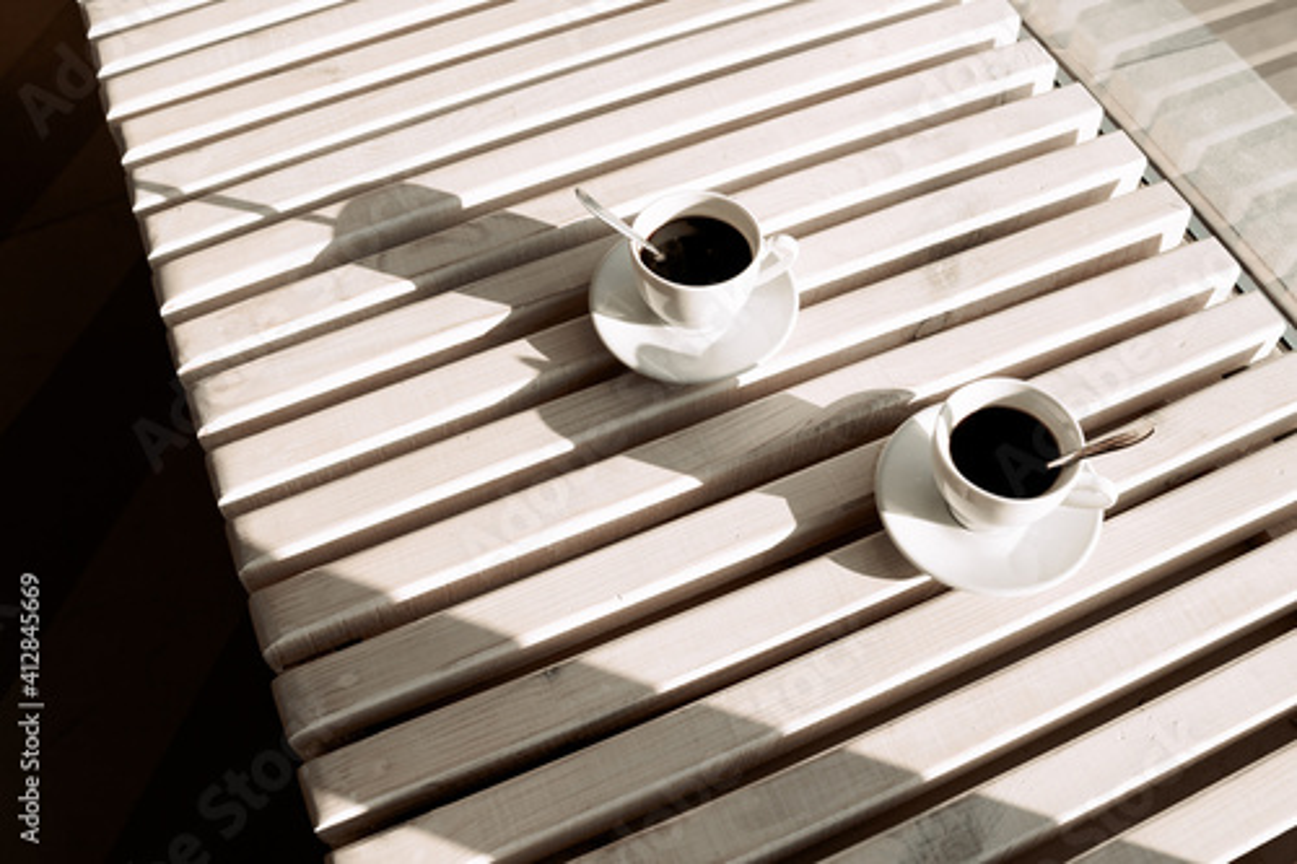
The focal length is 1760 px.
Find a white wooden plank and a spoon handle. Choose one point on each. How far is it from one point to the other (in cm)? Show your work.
White wooden plank: pixel (766, 538), depth ≈ 98.5 cm
Spoon handle: pixel (1106, 444), depth ≈ 90.6 cm
Offset in the image plane ≈ 17.7 cm
Depth offset = 98.5 − 90.6 = 7.9 cm
Straight-line distance = √(offset in the image plane² + depth offset²) = √(17.7² + 7.9²) = 19.4 cm
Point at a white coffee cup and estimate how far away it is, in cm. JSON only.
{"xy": [1010, 507], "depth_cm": 90.1}
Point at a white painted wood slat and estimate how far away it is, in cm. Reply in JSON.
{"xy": [673, 470], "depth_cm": 100.4}
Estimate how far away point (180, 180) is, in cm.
113.4
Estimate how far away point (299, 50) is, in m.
1.188
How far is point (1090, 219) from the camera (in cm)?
109.2
